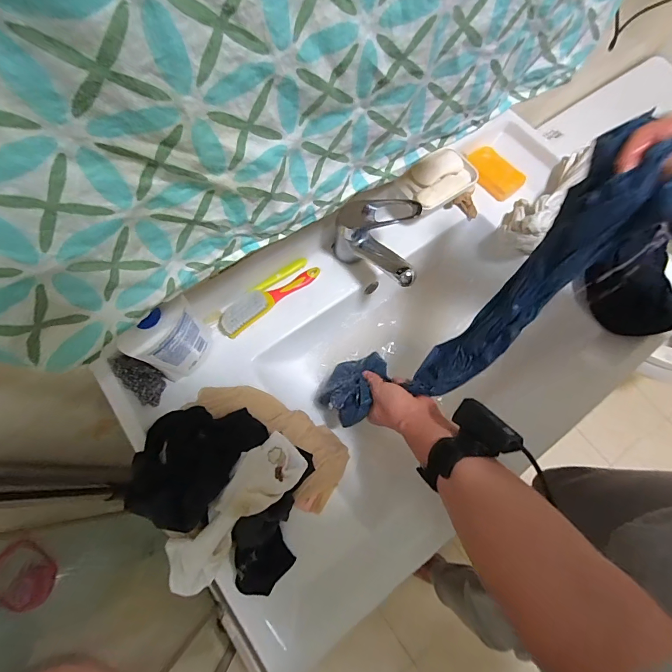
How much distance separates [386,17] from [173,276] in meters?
0.193

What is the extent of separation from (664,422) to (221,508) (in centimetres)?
160.3

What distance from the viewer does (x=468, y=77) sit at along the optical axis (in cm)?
27.1

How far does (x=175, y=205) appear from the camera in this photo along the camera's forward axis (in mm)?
217

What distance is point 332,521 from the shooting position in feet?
1.621

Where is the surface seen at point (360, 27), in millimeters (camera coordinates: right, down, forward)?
(13, -158, 195)

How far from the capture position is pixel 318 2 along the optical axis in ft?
0.572

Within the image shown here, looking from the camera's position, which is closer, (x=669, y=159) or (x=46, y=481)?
(x=669, y=159)

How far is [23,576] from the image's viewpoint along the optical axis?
2.399ft

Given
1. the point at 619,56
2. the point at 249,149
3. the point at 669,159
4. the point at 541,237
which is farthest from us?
the point at 619,56

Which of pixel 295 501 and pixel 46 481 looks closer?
pixel 295 501

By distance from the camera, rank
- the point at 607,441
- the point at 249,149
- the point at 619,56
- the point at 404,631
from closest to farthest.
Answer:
the point at 249,149, the point at 619,56, the point at 404,631, the point at 607,441

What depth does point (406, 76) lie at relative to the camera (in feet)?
0.775

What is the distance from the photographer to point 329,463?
513 mm

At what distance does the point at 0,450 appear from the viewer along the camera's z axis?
59.4cm

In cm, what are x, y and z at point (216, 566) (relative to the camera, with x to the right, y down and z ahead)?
(-13.6, 26.1, 43.2)

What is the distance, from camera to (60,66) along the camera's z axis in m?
0.137

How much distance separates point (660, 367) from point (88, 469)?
1453 millimetres

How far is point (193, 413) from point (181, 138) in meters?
0.392

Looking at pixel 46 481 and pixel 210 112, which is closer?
pixel 210 112

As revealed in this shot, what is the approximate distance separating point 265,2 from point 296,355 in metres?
0.517

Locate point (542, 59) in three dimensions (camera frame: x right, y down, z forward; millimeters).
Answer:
(169, -226, 311)

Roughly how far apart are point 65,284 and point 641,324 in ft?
2.296
